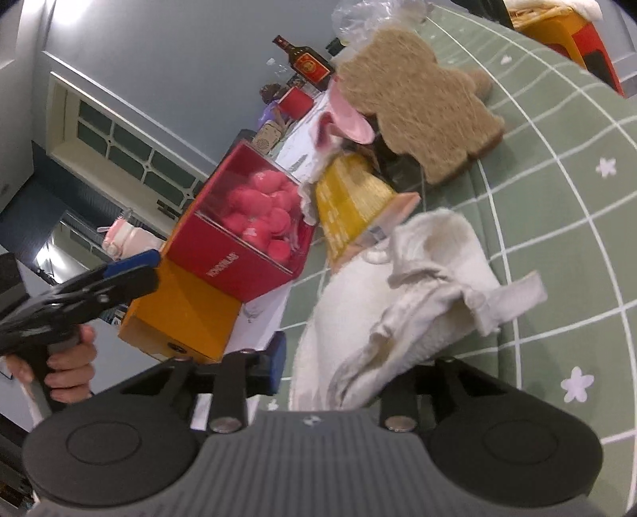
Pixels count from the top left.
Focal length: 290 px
Who's farther from the camera here, the spot at column 96, row 111 or the spot at column 455, row 386?
=> the spot at column 96, row 111
Measure the straight-line distance from the spot at column 149, row 244 to the spot at column 136, row 219. I need it in m.
=> approximately 1.763 meters
How far off is the spot at column 132, row 51 from whoever took this picture? I need it in m.
=> approximately 0.919 meters
Compare the spot at column 136, row 219 with the spot at column 149, row 244: which one is closer to the camera?
=> the spot at column 149, row 244
Compute the depth of the spot at column 519, row 189 in camera coordinates. I need it in m.
=> approximately 0.136 meters
what is distance of the spot at column 253, row 328 to the camera
I need it in m.
=> approximately 0.316 meters
distance the spot at column 132, row 51 and the spot at column 519, row 189
I need it in m.
=> approximately 1.575 meters
Please estimate how far the spot at column 96, row 111 lies from the spot at column 253, row 328. I need it in m.
=> approximately 1.967 meters
